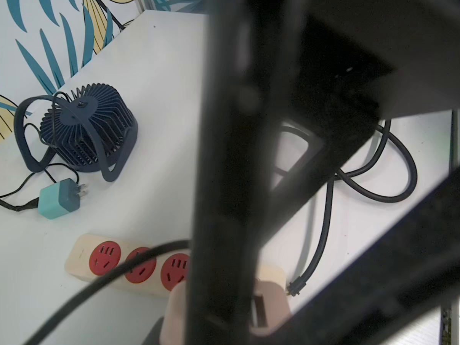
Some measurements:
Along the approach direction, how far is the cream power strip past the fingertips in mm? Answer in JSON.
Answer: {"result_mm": 166}
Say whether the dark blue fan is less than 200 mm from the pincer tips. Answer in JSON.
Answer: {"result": false}
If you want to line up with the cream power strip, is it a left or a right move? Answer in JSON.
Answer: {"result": "left"}
